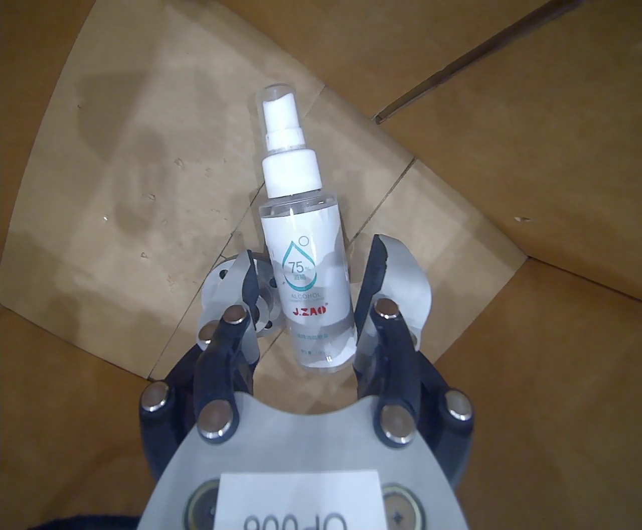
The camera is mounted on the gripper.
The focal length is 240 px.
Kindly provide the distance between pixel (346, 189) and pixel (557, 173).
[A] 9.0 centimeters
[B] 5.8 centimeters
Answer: [A] 9.0 centimeters
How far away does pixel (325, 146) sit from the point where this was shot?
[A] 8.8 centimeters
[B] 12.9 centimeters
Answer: [B] 12.9 centimeters
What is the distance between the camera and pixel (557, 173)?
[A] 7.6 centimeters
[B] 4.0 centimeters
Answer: [A] 7.6 centimeters
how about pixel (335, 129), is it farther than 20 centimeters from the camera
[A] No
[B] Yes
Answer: [A] No
